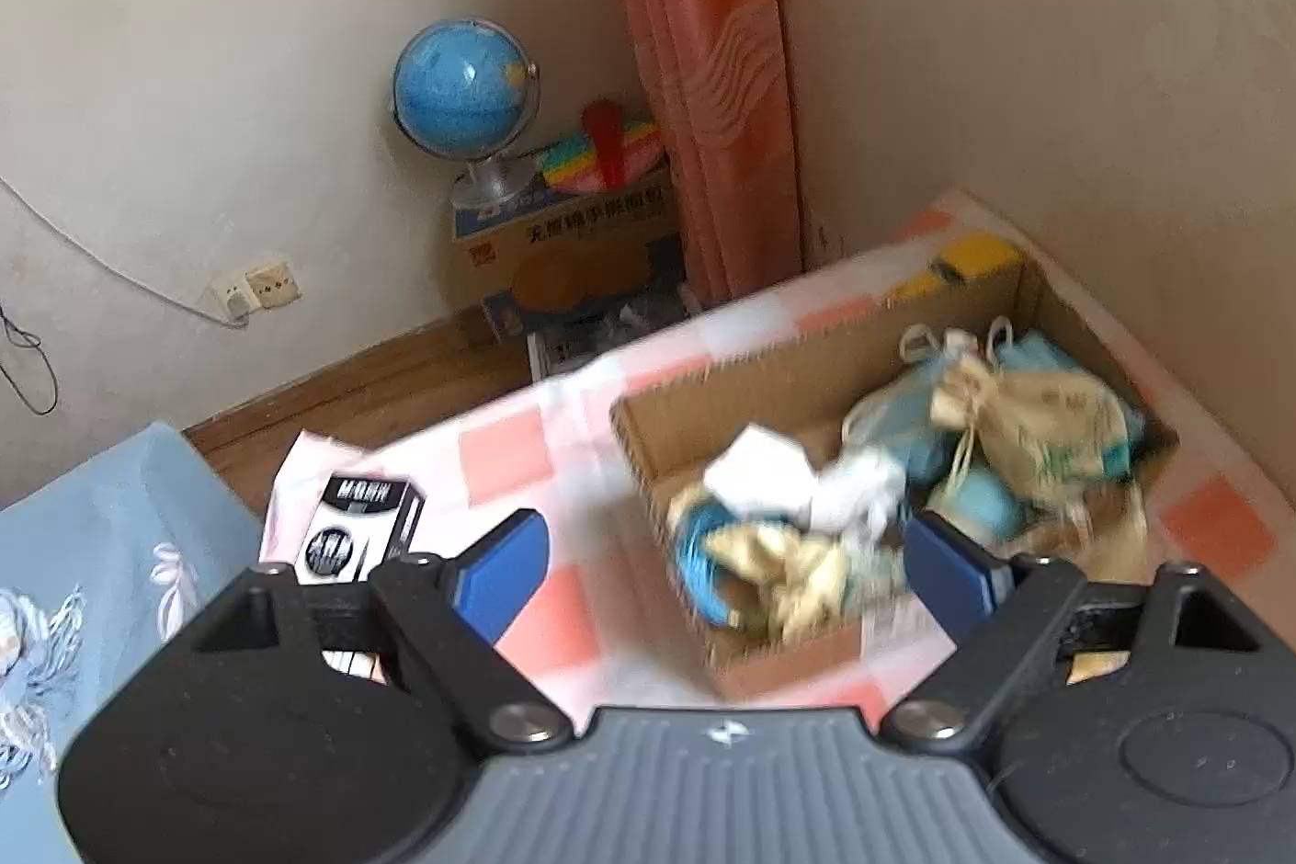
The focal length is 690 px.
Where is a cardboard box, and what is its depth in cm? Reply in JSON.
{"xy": [542, 256], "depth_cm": 97.5}
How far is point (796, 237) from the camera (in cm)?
92.5
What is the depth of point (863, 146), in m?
0.677
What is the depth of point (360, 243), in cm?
108.4
